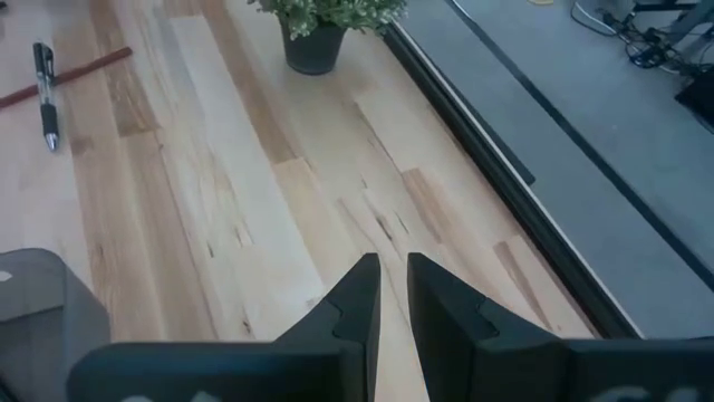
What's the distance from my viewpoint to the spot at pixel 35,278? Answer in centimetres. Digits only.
24.3
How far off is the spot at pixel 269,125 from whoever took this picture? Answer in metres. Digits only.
0.412
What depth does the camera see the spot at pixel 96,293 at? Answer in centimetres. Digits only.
29.3
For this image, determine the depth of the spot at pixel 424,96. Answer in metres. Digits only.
0.480
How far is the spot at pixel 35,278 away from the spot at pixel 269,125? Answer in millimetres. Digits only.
249
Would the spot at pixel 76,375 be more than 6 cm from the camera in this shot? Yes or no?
no
